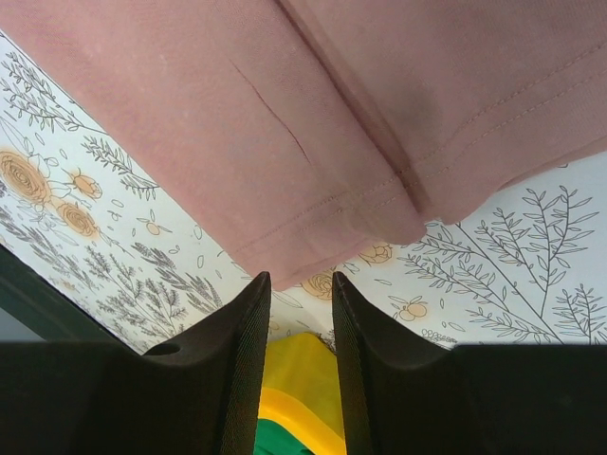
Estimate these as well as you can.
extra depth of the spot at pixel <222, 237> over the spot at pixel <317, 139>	53mm.
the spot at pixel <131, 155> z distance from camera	195mm.
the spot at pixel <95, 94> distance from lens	177mm.
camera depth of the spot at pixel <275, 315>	240mm.
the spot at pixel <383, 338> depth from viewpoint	82mm.
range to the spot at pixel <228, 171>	180mm.
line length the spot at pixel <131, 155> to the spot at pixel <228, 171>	58mm.
